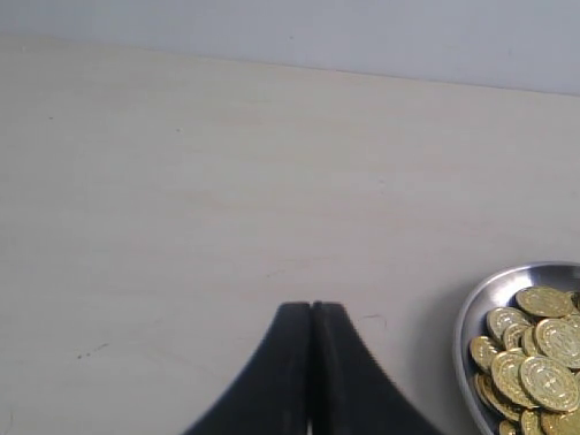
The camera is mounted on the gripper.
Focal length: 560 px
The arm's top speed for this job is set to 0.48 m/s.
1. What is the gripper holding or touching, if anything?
Nothing
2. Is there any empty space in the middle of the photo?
Yes, the middle of the surface is mostly bare.
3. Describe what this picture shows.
A dark gripper is above a pale tabletop, with a shiny metal dish of gold-coloured coins at the lower right.
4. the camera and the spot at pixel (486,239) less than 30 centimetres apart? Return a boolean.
false
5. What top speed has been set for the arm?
The arm's top speed is set to 0.48 m/s.
